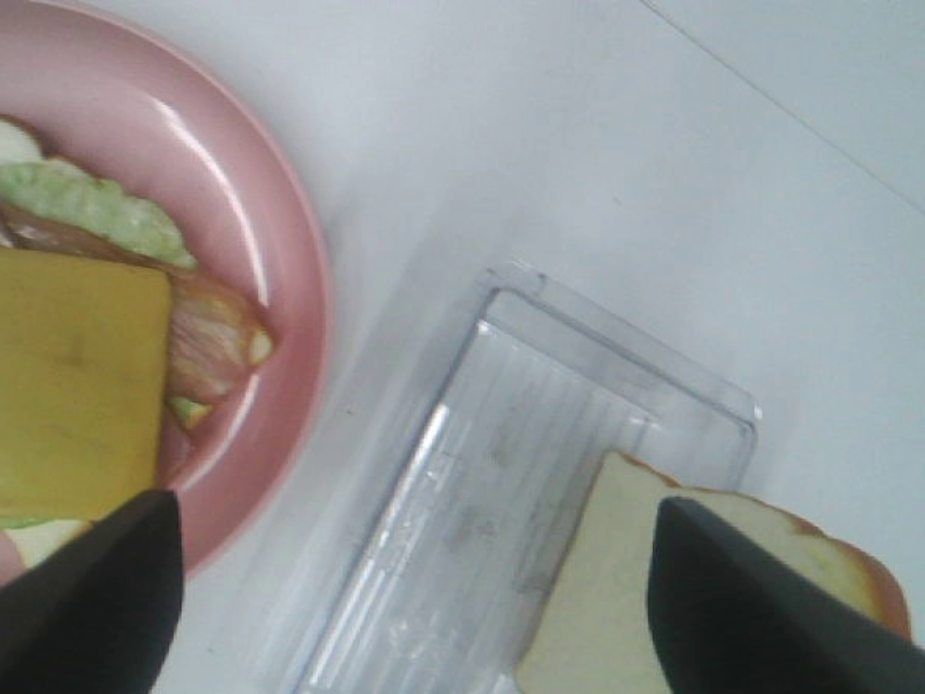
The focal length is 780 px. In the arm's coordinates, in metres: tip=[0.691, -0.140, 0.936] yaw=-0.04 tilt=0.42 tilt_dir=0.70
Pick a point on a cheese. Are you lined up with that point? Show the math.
Cheese: pixel (46, 343)
Spot straight below the gripper: (260, 392)
Offset right in the picture ≈ -0.067 m
Offset up in the picture ≈ 0.021 m
Picture right, in the arm's axes = (cos(yaw), sin(yaw)) = (cos(-0.04), sin(-0.04)) = (0.999, -0.040)
Picture up, in the arm's axes = (-sin(yaw), cos(yaw)) = (0.040, 0.999)
Move = offset right × picture right + offset up × picture up = -0.067 × (0.999, -0.040) + 0.021 × (0.040, 0.999) = (-0.066, 0.024) m
New position = tip + move = (0.691, -0.140) + (-0.066, 0.024) = (0.625, -0.116) m
Distance to move = √((-0.066)² + 0.024²) = 0.070 m
Lined up (within 0.02 m)? 0.070 ≥ 0.02, so no
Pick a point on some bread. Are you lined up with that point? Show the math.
Bread: pixel (589, 666)
Spot straight below the gripper: (260, 392)
Offset right in the picture ≈ 0.117 m
Offset up in the picture ≈ -0.104 m
Picture right, in the arm's axes = (cos(yaw), sin(yaw)) = (cos(-0.04), sin(-0.04)) = (0.999, -0.040)
Picture up, in the arm's axes = (-sin(yaw), cos(yaw)) = (0.040, 0.999)
Move = offset right × picture right + offset up × picture up = 0.117 × (0.999, -0.040) + (-0.104) × (0.040, 0.999) = (0.113, -0.109) m
New position = tip + move = (0.691, -0.140) + (0.113, -0.109) = (0.804, -0.249) m
Distance to move = √(0.113² + (-0.109)²) = 0.157 m
Lined up (within 0.02 m)? 0.157 ≥ 0.02, so no
